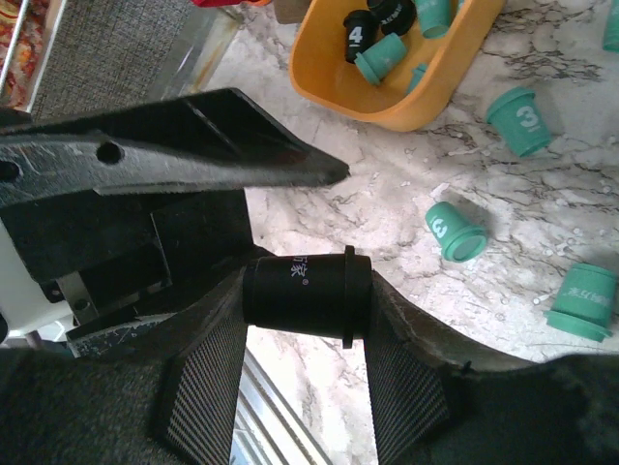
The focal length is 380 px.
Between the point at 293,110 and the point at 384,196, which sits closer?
the point at 384,196

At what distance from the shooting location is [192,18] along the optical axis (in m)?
0.625

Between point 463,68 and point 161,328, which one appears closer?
point 161,328

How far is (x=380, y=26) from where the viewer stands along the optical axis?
0.372 m

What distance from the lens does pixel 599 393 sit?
0.103 feet

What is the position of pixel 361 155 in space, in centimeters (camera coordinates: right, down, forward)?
(5.0, -8.0, 38.4)

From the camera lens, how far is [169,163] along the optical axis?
117 mm

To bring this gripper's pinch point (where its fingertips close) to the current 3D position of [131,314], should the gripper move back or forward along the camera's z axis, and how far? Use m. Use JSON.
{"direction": "forward", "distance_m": 0.020}

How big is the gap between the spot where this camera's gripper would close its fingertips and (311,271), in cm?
1.6

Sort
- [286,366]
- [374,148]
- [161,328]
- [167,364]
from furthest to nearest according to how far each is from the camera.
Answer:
[286,366] > [374,148] > [161,328] > [167,364]

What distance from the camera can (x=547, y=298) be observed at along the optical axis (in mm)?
264

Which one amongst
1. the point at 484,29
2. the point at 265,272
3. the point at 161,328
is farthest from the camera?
the point at 484,29

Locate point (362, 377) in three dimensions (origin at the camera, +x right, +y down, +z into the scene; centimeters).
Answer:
(4.6, 13.1, 34.7)

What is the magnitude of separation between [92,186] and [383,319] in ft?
0.315

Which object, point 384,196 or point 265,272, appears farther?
point 384,196

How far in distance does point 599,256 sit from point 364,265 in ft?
0.676

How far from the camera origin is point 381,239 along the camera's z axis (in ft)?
1.165

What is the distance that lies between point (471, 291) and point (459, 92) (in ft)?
0.557

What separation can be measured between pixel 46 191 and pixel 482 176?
0.291m

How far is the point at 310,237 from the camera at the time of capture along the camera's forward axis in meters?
0.412

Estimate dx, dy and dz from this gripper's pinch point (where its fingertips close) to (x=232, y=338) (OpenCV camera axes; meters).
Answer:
(-0.018, 0.013, -0.035)

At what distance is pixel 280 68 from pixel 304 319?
43.0 centimetres

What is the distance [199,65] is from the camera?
0.610m

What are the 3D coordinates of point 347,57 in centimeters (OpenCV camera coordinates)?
(3.7, -17.9, 38.4)

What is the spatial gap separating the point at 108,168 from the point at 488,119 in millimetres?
267

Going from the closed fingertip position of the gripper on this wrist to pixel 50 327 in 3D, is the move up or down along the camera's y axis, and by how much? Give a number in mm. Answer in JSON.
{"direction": "down", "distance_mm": 22}

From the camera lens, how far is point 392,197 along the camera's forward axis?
355 millimetres
